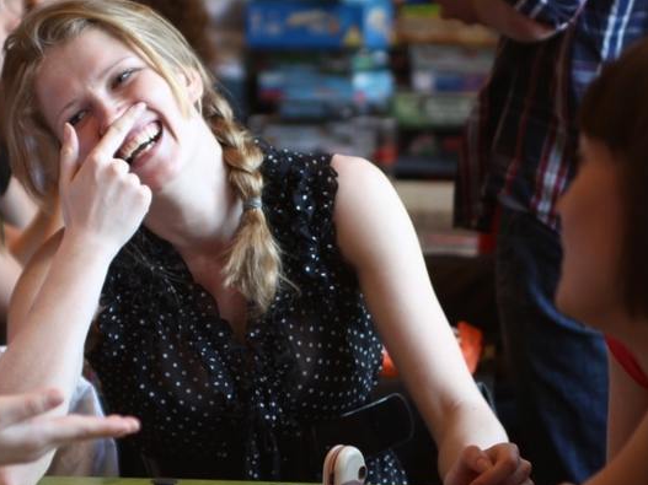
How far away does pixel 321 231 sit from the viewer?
230cm

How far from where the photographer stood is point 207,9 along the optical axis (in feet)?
15.9

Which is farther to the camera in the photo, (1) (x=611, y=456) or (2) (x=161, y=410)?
(2) (x=161, y=410)

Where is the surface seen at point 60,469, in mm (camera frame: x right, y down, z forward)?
(-386, 334, 2403)

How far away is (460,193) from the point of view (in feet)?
10.6

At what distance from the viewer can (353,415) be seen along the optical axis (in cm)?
231

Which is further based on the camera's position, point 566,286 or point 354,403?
point 354,403

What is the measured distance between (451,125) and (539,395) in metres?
2.39

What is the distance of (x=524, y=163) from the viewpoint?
2942 mm

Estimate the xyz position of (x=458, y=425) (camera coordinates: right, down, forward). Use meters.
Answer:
(0.17, 0.23, 2.07)

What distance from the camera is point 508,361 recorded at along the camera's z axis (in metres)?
3.03

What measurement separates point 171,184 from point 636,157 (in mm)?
1075

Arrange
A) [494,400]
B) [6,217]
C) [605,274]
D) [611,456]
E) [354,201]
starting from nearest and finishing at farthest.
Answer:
[605,274] < [611,456] < [354,201] < [494,400] < [6,217]

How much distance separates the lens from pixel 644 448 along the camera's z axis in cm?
149

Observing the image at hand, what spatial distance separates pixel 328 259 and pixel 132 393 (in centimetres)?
34

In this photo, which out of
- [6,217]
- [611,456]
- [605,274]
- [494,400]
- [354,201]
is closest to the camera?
[605,274]

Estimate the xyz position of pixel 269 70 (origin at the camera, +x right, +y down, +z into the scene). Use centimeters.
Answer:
(-16, -52, 502)

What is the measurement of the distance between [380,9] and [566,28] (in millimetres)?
2152

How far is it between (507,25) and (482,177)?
0.33 meters

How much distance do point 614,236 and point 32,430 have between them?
50 cm

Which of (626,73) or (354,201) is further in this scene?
(354,201)

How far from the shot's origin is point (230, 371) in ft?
7.51

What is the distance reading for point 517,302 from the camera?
9.52 ft
